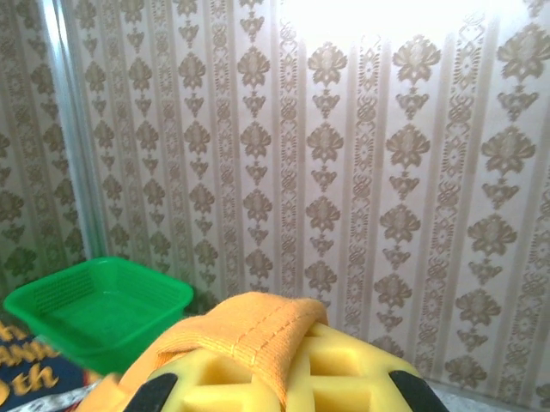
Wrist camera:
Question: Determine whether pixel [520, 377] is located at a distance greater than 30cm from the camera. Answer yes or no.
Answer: Yes.

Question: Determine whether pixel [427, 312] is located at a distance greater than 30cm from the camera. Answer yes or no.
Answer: Yes.

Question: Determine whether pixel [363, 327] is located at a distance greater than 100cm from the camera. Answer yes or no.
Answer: No.

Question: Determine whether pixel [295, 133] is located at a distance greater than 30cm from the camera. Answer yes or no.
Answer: Yes.

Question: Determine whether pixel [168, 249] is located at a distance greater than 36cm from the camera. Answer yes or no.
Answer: Yes.

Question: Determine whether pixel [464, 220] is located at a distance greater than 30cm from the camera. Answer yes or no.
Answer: Yes.

